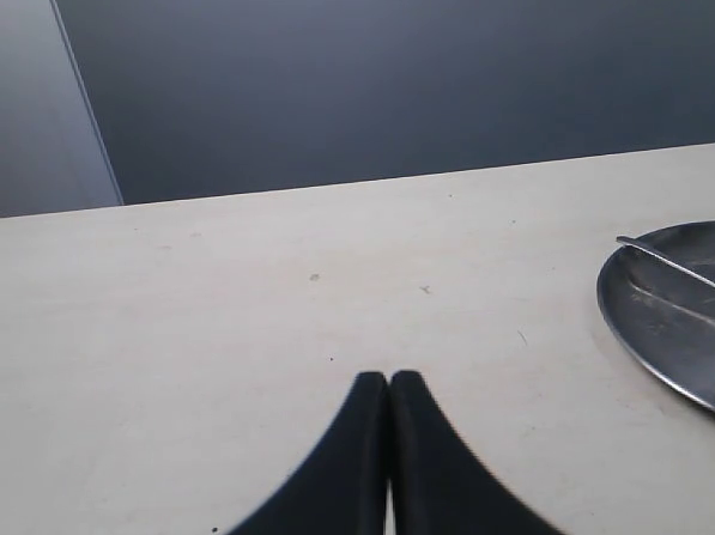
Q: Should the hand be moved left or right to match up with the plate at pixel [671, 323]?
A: I'm going with right.
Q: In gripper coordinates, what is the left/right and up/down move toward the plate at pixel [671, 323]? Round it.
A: You'd move 0.20 meters to the right and 0.12 meters down.
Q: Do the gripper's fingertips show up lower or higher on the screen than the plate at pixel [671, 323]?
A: The gripper's fingertips are lower in the picture.
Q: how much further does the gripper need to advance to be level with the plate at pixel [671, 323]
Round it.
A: That'd be 0.28 meters.
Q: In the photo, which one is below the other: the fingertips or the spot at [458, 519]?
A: The spot at [458, 519] appears below the fingertips in the photo.
